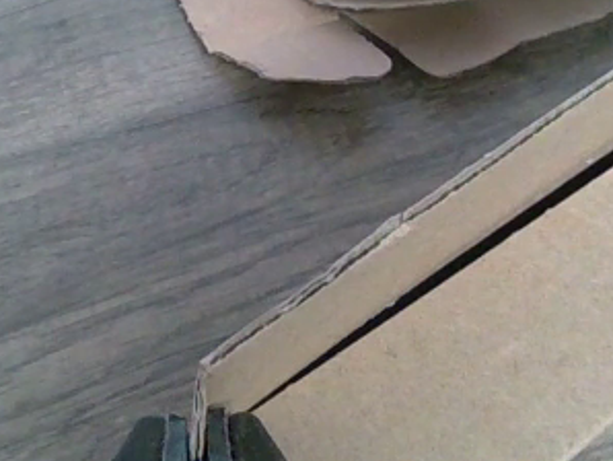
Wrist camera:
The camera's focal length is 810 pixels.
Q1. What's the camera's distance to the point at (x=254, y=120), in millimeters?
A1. Maybe 311 mm.

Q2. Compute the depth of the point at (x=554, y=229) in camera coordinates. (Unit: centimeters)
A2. Somewhere near 13.3 cm.

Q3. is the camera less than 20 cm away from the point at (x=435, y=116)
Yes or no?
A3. No.

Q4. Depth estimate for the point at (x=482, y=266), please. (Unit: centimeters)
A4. It's about 12.9 cm away.

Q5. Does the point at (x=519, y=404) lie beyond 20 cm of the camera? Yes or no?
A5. No.

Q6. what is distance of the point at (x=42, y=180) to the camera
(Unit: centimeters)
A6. Somewhere near 29.0 cm.

